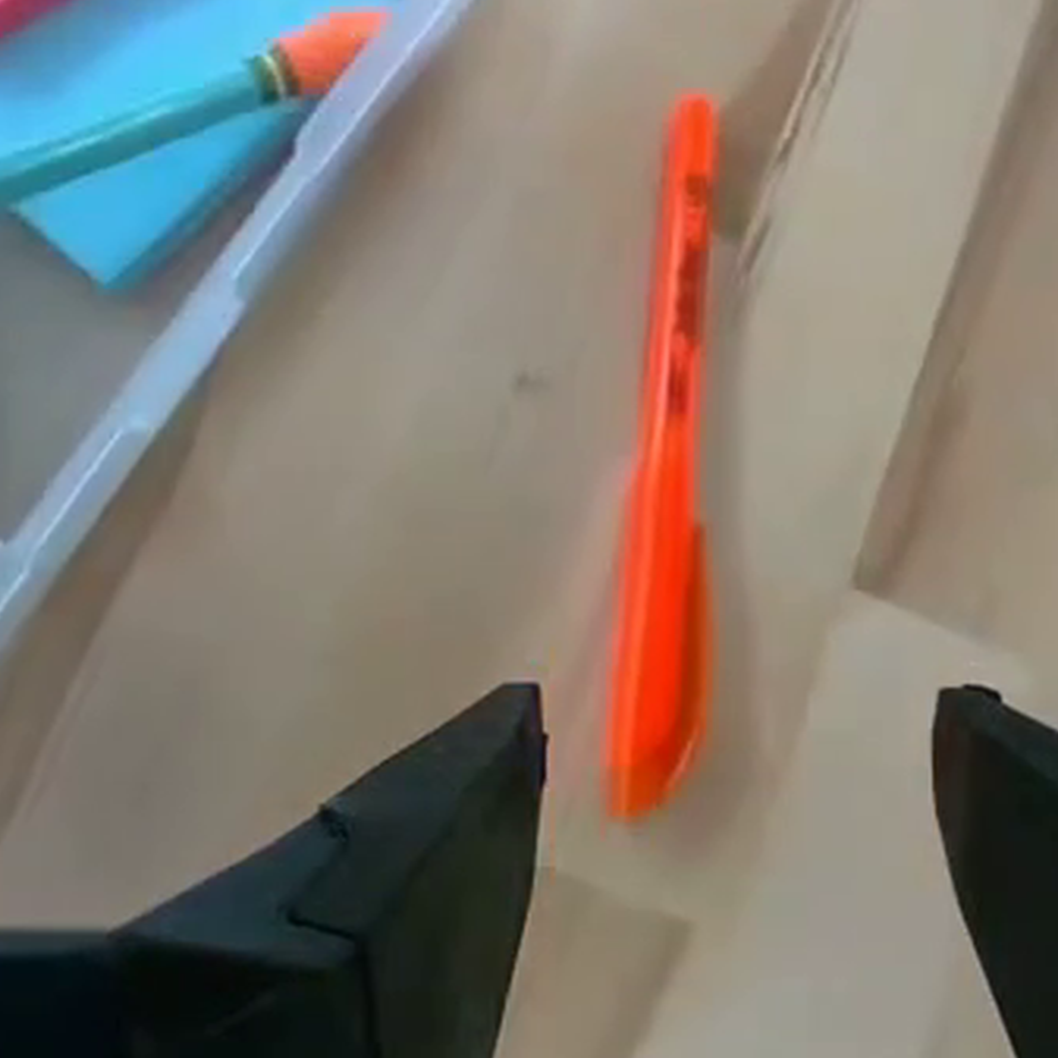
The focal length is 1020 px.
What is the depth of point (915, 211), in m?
0.209
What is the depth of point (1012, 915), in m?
0.087
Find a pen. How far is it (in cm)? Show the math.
Position in the image: (663, 459)
Edge pixels: (652, 810), (685, 94)
Apparent span = √((685 - 652)² + (810 - 94)²) = 717 px
Real span ≈ 13.6 cm
Depth = focal length × real span / apparent span = 1020 × 13.6 / 717 = 19.3 cm
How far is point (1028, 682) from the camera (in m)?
0.200
